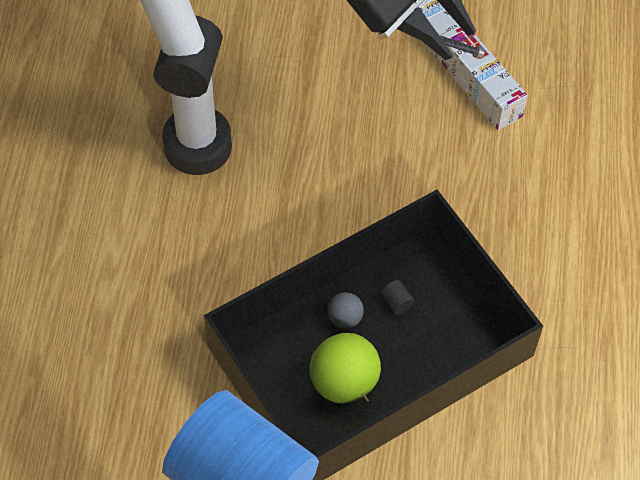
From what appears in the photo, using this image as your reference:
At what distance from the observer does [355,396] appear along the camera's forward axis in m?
1.567

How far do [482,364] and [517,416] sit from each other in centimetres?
8.5

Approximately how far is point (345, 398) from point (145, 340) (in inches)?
9.47

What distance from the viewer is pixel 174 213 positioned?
1726 mm

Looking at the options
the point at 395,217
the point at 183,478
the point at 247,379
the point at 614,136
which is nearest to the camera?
the point at 183,478

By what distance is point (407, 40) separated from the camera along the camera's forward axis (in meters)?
1.854

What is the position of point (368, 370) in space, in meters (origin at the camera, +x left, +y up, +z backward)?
(-0.051, -0.137, -1.557)

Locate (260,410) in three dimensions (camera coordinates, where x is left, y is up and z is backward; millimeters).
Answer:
(62, -178, -1550)

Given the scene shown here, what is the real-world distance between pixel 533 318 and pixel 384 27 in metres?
0.360

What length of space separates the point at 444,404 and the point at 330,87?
44.2 centimetres

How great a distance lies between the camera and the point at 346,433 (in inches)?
62.59

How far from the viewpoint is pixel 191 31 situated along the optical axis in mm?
1558

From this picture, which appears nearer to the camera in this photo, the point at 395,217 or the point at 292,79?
the point at 395,217

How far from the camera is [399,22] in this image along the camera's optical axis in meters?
1.456

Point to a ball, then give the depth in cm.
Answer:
[345,310], 162.1 cm

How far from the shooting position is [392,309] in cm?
165.2

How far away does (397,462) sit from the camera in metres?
1.577

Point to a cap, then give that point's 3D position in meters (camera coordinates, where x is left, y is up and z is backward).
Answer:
[397,297], at (-0.086, -0.064, -1.643)
